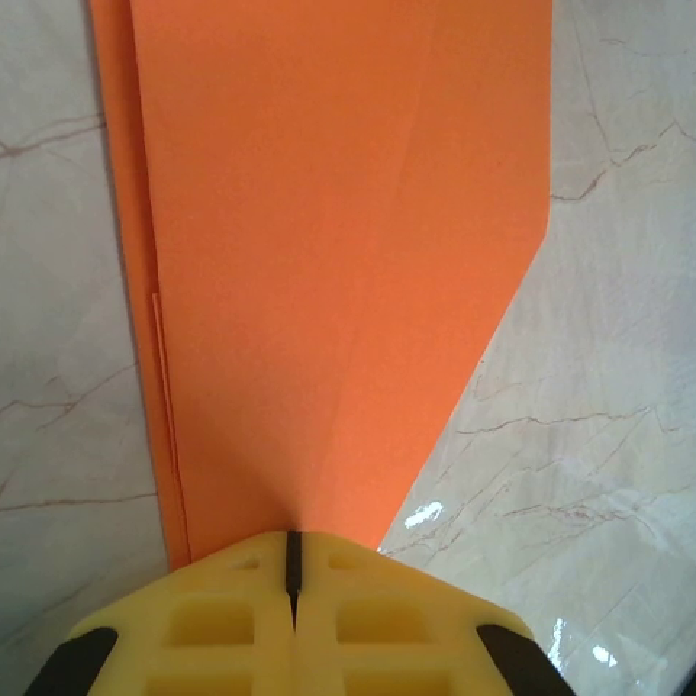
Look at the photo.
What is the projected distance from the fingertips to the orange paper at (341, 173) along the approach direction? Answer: Around 1.9 centimetres to go.
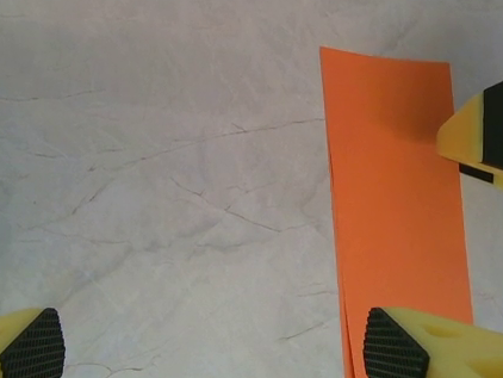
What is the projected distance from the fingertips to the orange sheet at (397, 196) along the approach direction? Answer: Around 16.1 centimetres to go.
